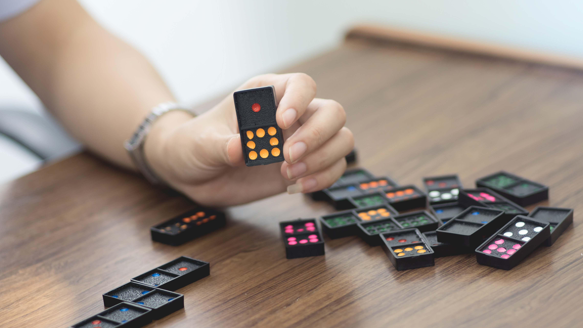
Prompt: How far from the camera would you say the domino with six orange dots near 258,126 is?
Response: 637 mm.

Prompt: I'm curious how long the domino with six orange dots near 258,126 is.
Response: 48 mm.

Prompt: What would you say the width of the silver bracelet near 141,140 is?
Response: 56 mm.

